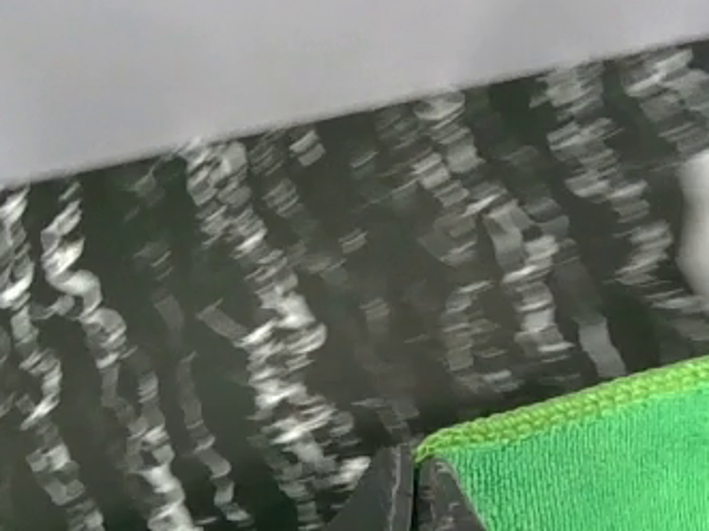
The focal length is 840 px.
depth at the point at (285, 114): 75.4cm.
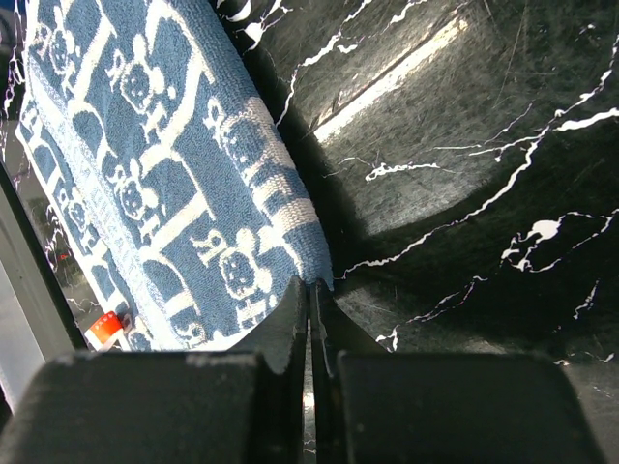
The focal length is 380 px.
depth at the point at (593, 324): 10.8cm.
